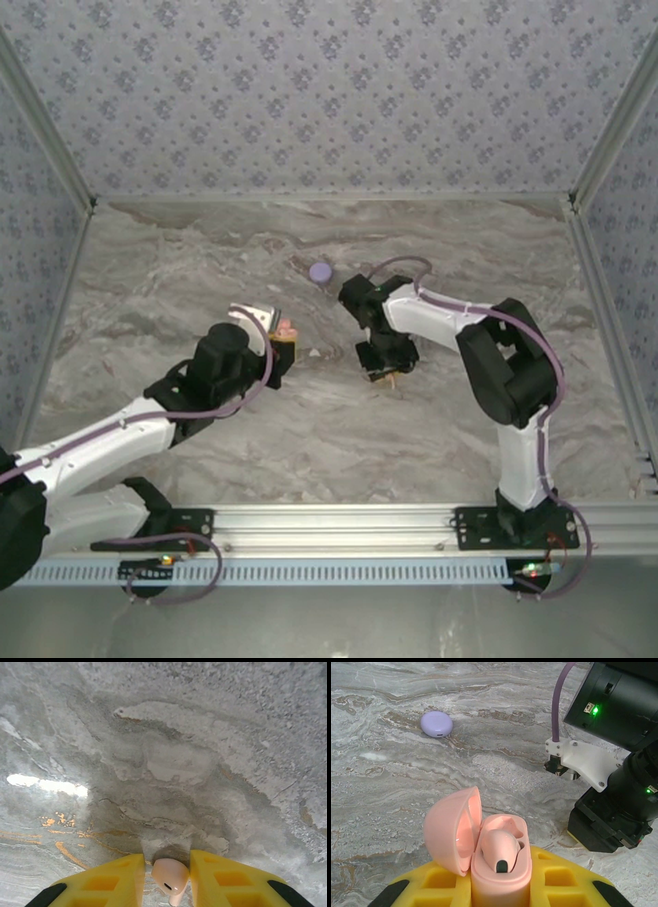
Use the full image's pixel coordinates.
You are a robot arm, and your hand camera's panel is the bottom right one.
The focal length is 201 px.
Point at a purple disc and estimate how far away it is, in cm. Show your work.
Pixel: (437, 723)
Edge pixels: (420, 724), (452, 724)
Apparent size = 452 - 420 = 32 px
True size ~ 4.9 cm
Distance = focal length * true size / apparent size = 201 * 4.9 / 32 = 30.8 cm
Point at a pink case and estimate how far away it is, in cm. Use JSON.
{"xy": [500, 879], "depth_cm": 5.9}
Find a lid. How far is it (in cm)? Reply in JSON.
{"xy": [450, 833], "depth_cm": 5.9}
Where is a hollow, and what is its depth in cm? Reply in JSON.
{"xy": [510, 827], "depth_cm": 9.2}
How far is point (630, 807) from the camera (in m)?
0.183
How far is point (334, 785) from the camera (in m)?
0.238
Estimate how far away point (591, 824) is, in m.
0.202
